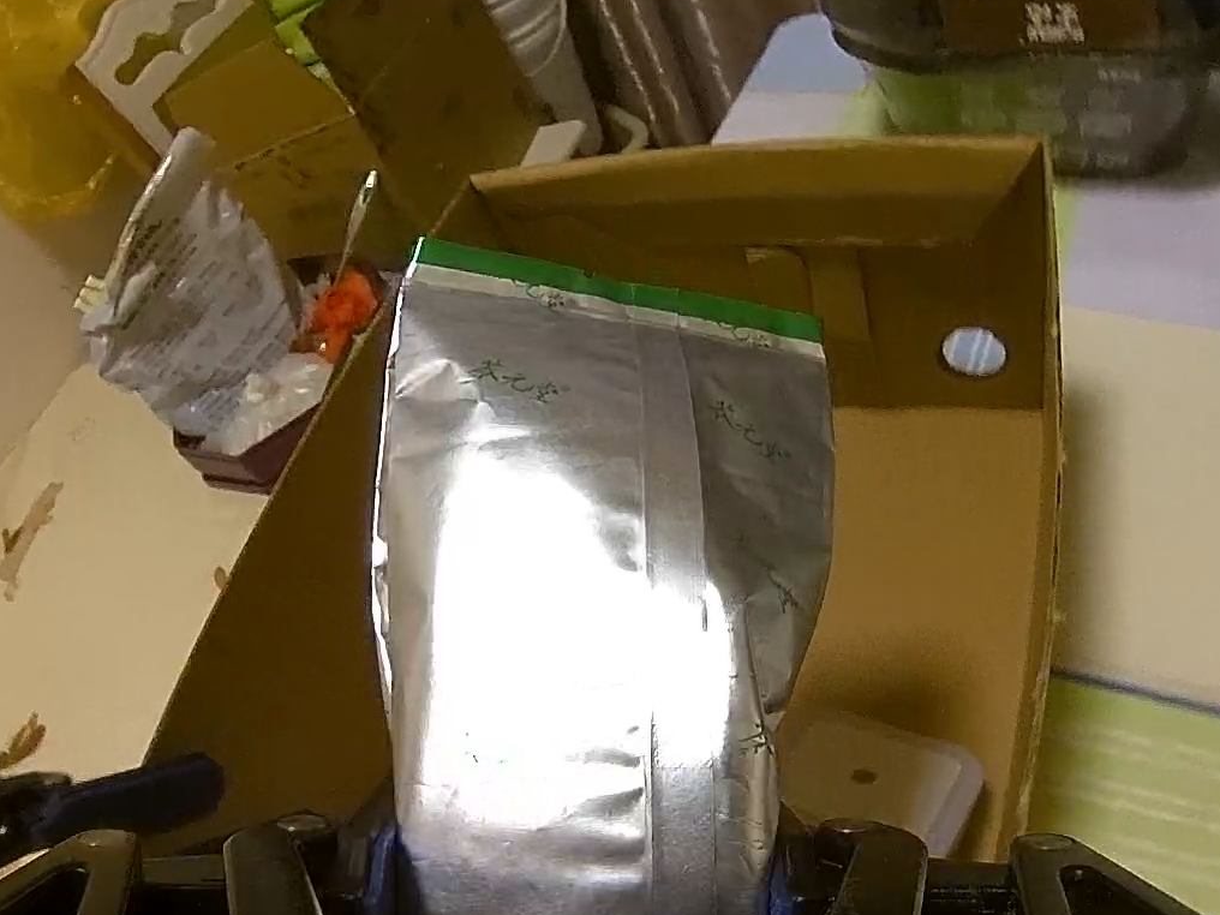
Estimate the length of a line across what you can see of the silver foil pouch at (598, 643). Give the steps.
Actual span ≈ 5.7 cm
Endpoints: (377, 631), (802, 655)
Apparent span = √((802 - 377)² + (655 - 631)²) = 426 px
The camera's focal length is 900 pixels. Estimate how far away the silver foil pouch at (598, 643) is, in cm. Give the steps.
Distance from the camera = focal length · actual span / apparent span = 900 · 5.7 / 426 = 12.0 cm
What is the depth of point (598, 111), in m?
1.47
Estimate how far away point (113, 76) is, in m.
0.98
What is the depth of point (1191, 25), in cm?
26.6
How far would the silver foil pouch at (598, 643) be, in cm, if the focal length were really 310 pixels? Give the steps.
Distance from the camera = focal length · actual span / apparent span = 310 · 5.7 / 426 = 4.1 cm
